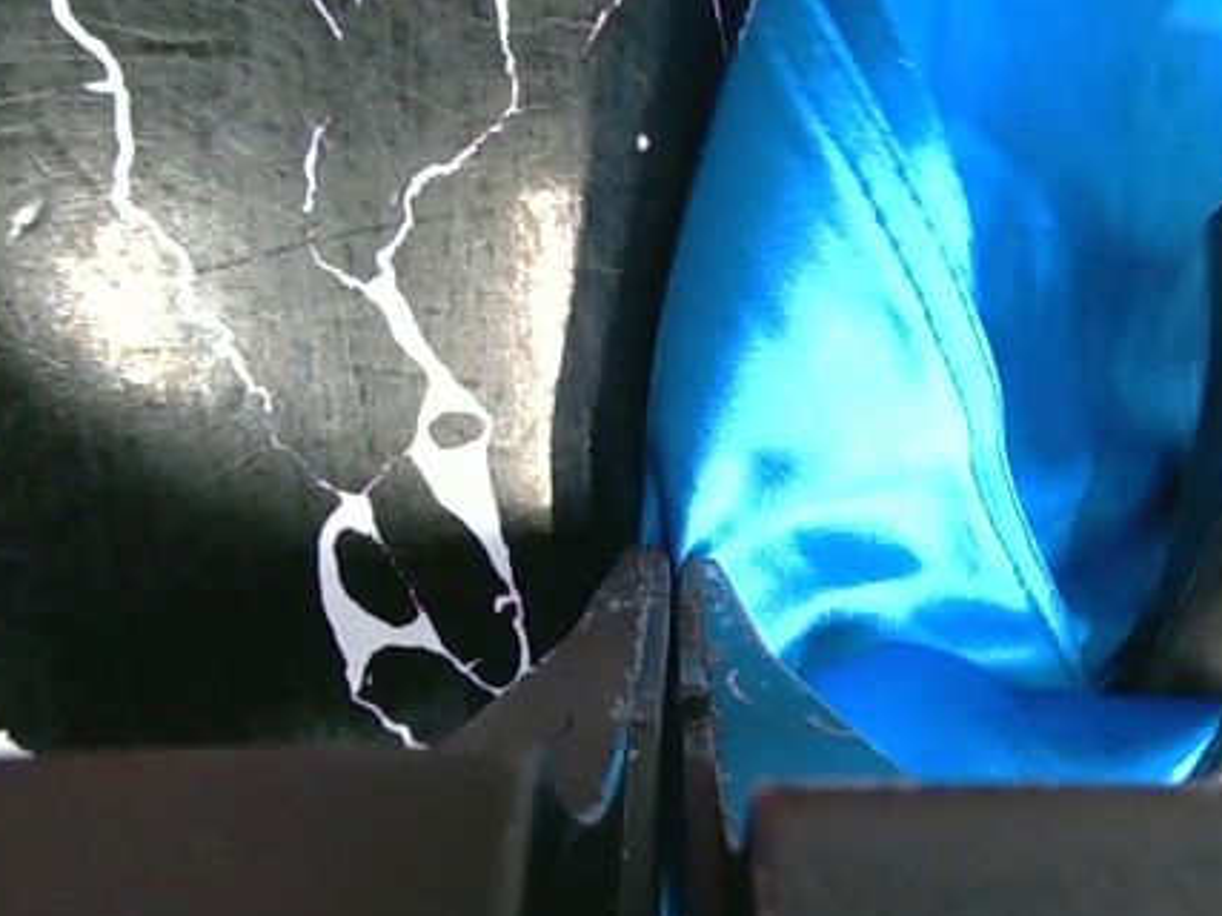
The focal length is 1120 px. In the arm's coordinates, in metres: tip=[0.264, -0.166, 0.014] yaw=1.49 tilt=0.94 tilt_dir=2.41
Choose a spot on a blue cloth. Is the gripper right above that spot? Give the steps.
Blue cloth: pixel (925, 407)
Where the gripper would land: (658, 575)
Offset right in the image ≈ 0.036 m
Offset up in the image ≈ 0.022 m
Image right, in the arm's axes = (cos(yaw), sin(yaw)) = (cos(1.49), sin(1.49)) = (0.081, 0.997)
Image up, in the arm's axes = (-sin(yaw), cos(yaw)) = (-0.997, 0.081)
Move = offset right * image right + offset up * image up = 0.036 * (0.081, 0.997) + 0.022 * (-0.997, 0.081) = (-0.019, 0.038) m
Goal = tip + move = (0.264, -0.166) + (-0.019, 0.038) = (0.245, -0.128) m
Length of the move = sqrt((-0.019)^2 + 0.038^2) = 0.042 m
Lined up (within 0.02 m)? 0.042 >= 0.02, so no
